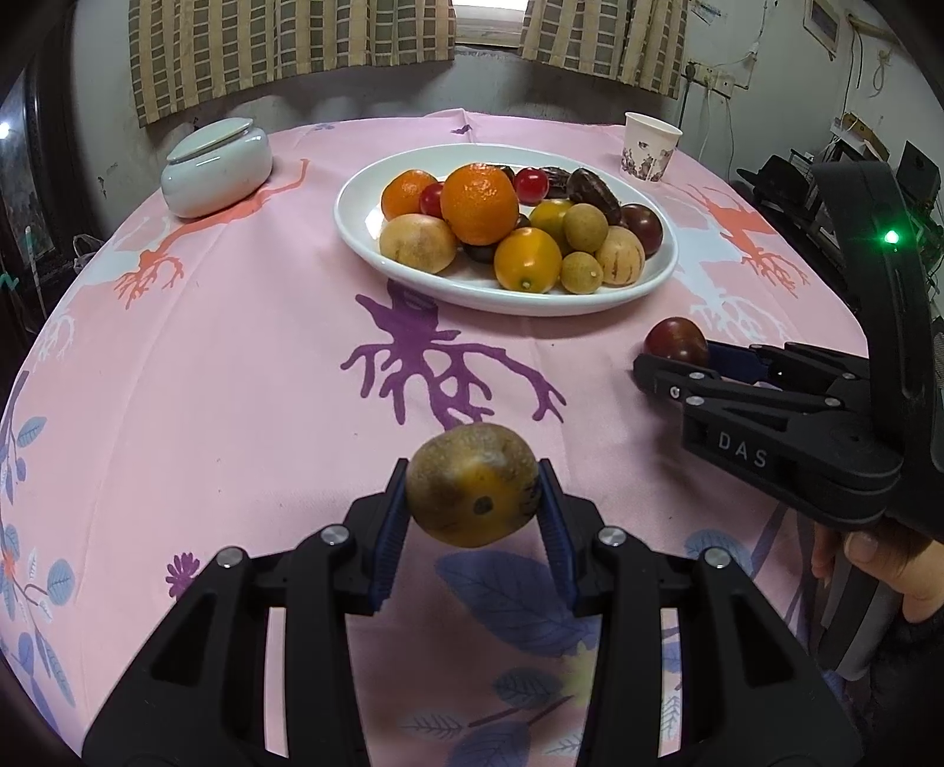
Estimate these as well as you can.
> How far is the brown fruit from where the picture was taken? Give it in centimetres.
Approx. 9.4cm
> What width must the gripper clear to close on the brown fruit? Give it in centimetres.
Approx. 3.9cm
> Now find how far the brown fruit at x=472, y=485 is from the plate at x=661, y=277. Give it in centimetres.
Approx. 16.7cm
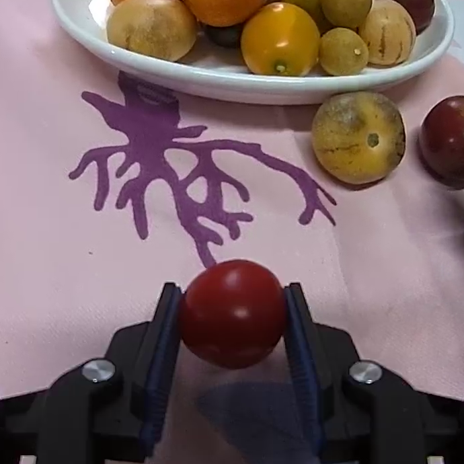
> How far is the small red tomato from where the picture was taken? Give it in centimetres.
Approx. 10.4cm
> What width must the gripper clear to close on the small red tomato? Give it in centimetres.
Approx. 2.9cm
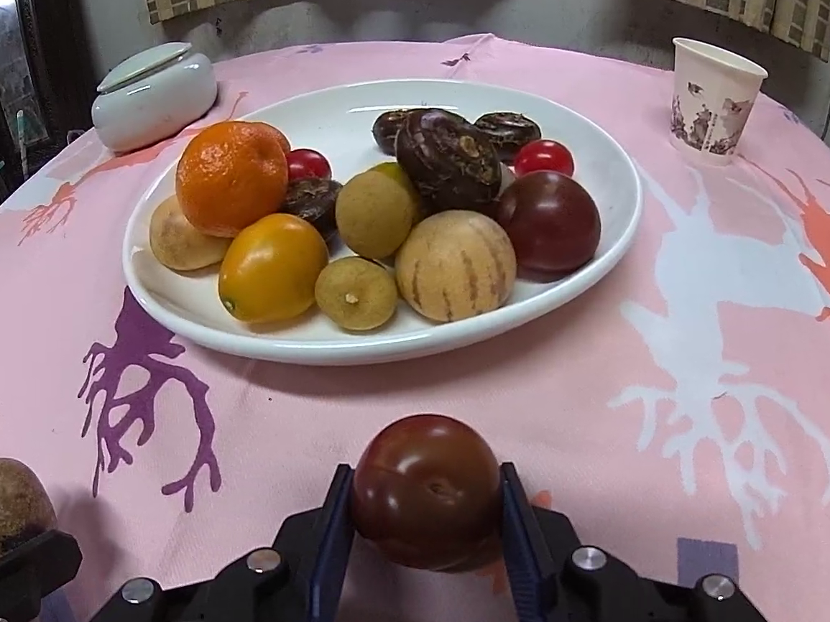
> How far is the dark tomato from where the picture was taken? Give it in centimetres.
Approx. 9.7cm
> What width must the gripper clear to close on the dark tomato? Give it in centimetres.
Approx. 3.6cm
